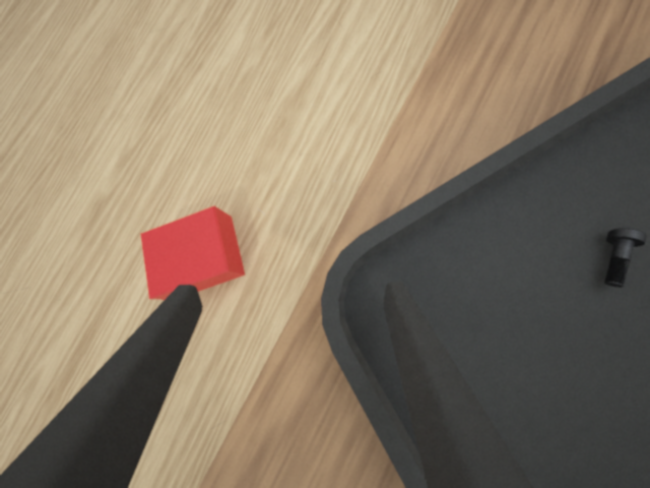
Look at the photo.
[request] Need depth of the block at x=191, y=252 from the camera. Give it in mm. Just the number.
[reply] 136
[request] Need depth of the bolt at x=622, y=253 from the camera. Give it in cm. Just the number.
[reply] 11.3
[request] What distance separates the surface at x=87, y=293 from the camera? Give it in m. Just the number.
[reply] 0.165
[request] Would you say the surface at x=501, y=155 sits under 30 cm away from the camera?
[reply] Yes.
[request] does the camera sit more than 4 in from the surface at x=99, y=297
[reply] Yes.
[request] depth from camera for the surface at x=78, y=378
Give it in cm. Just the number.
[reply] 15.3
